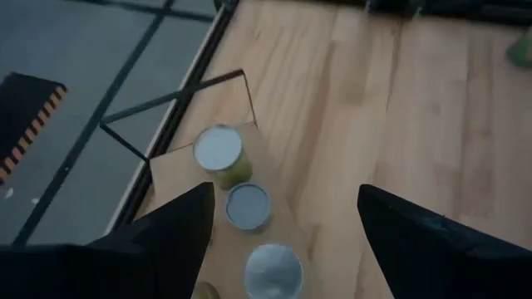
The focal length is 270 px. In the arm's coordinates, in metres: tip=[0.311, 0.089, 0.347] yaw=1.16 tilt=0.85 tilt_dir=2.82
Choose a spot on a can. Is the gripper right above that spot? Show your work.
Can: pixel (220, 157)
Spot straight below the gripper: (296, 260)
Gap right in the picture ≈ -0.089 m
Gap up in the picture ≈ 0.120 m
Picture right, in the arm's axes = (cos(yaw), sin(yaw)) = (cos(1.16), sin(1.16)) = (0.399, 0.917)
Picture up, in the arm's axes = (-sin(yaw), cos(yaw)) = (-0.917, 0.399)
Move = gap right × picture right + gap up × picture up = -0.089 × (0.399, 0.917) + 0.120 × (-0.917, 0.399) = (-0.146, -0.034) m
Target = tip + move = (0.311, 0.089) + (-0.146, -0.034) = (0.165, 0.055) m
Length of the move = √((-0.146)² + (-0.034)²) = 0.150 m
Lined up (within 0.02 m)? 0.150 ≥ 0.02, so no
